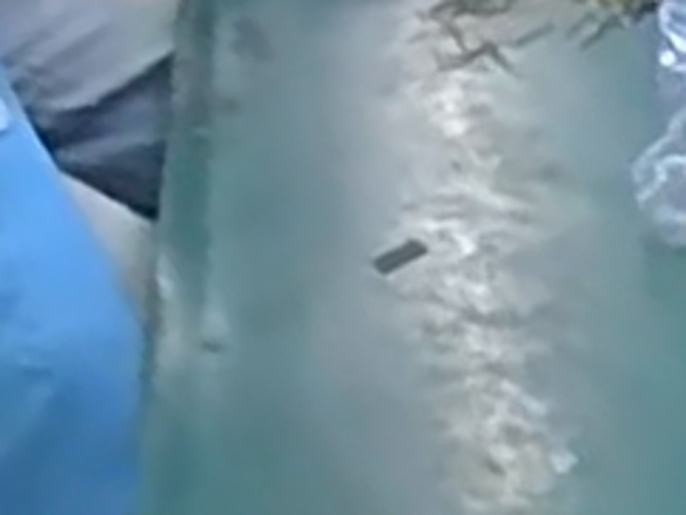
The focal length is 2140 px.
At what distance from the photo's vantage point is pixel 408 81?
2.807 feet

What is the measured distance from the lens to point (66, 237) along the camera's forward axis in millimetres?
1163

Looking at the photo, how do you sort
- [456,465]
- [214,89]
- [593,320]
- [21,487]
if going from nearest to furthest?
[456,465], [593,320], [214,89], [21,487]

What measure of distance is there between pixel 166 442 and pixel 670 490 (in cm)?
15.9

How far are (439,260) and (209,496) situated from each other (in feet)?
0.45

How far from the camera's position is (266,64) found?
2.910 feet

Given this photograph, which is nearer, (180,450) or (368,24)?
(180,450)

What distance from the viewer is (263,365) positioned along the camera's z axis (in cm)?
70.4

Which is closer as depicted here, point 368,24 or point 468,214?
point 468,214

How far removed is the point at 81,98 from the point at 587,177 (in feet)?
2.15

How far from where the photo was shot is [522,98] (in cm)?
83.7

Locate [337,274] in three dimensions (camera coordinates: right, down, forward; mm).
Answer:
(-2, 6, 741)

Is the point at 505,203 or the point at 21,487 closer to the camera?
the point at 505,203

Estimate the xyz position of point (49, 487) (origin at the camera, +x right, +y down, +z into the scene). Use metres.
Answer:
(-0.155, 0.123, 1.155)

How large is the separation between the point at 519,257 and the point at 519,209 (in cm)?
3.1

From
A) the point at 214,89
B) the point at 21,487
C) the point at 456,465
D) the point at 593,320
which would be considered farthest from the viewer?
the point at 21,487

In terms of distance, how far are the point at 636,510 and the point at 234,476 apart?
4.87 inches

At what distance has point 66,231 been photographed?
3.817 ft

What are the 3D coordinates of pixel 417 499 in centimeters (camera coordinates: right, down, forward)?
(2.2, 7.1, 63.1)

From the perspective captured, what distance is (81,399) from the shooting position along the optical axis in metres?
1.15

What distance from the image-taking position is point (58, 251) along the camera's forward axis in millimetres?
1159

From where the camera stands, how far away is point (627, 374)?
679 mm

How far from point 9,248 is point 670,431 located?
0.56 metres
